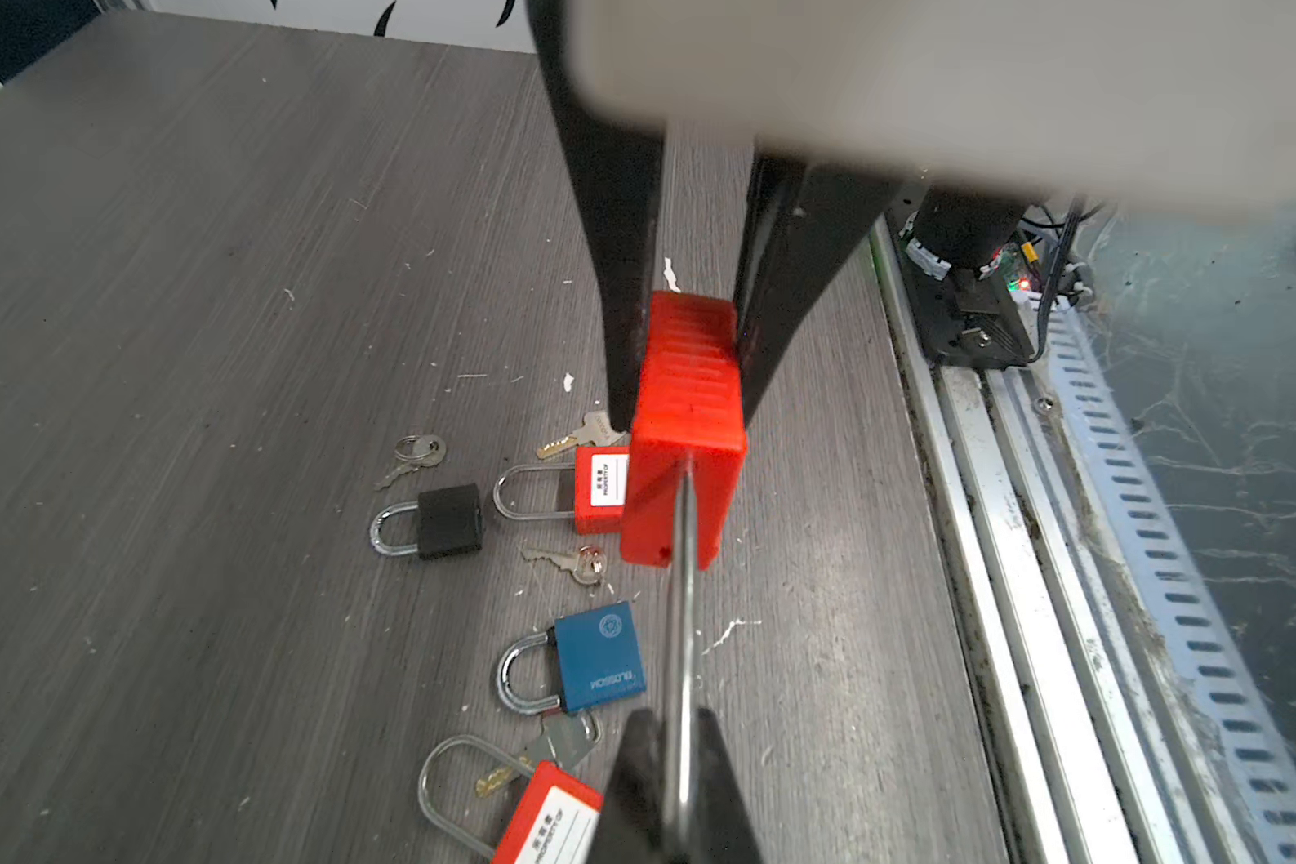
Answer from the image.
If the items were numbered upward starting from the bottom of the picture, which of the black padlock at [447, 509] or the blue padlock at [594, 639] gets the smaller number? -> the blue padlock
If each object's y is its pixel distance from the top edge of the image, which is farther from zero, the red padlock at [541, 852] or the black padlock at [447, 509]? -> the red padlock
